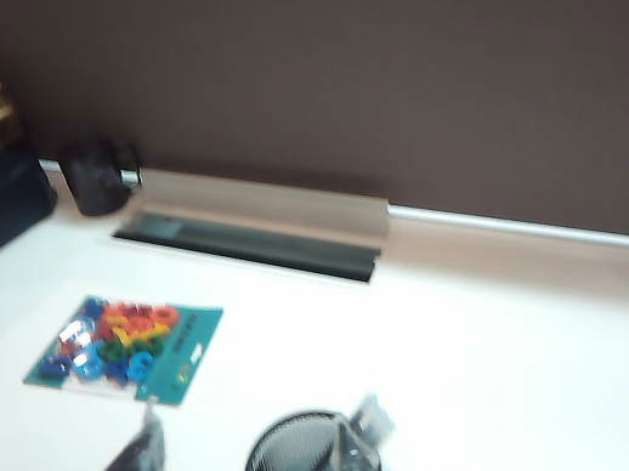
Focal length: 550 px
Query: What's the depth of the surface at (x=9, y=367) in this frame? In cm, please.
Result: 58.7 centimeters.
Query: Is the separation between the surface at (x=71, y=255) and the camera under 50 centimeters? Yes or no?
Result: No.
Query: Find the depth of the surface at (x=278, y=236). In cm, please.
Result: 74.0 centimeters.
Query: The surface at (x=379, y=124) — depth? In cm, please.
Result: 65.7 centimeters.
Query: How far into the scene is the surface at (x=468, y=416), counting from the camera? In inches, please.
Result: 20.0 inches.
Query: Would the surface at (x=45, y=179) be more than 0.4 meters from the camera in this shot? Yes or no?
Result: Yes.
